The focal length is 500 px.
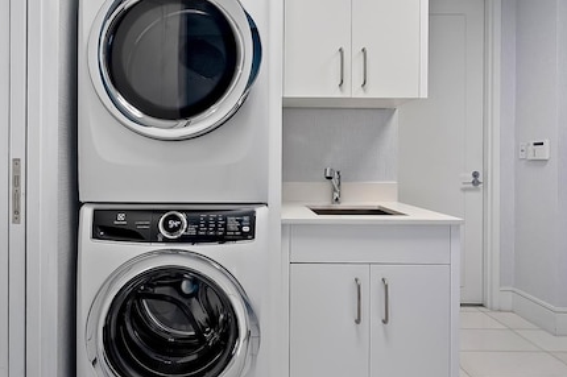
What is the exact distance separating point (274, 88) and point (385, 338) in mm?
967

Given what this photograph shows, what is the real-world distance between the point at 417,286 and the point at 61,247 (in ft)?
4.07

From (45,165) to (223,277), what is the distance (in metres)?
0.66

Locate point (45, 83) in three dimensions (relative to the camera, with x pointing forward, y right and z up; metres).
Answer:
(1.48, -0.73, 0.32)

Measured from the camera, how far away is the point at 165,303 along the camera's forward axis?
1.68 m

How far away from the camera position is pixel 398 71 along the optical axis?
2.13m

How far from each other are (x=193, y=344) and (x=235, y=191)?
21.1 inches

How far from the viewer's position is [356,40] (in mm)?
2111

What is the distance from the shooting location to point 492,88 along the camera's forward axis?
11.9 feet

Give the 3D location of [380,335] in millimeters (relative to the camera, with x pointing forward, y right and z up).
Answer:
(1855, 341, -523)

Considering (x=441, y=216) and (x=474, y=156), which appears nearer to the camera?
(x=441, y=216)

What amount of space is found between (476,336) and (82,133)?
2.60 m

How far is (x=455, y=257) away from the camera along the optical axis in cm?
188

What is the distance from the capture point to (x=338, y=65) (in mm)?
2120

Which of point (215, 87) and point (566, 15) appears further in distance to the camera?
point (566, 15)

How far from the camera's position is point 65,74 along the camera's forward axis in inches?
63.4

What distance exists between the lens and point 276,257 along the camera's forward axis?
5.72 ft

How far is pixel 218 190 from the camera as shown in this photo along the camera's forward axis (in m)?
1.69

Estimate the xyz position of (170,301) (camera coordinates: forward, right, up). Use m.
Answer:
(1.68, -0.38, -0.38)

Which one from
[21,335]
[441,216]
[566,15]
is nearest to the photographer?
[21,335]

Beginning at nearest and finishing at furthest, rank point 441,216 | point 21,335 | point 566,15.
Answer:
point 21,335
point 441,216
point 566,15

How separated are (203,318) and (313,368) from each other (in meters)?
0.45
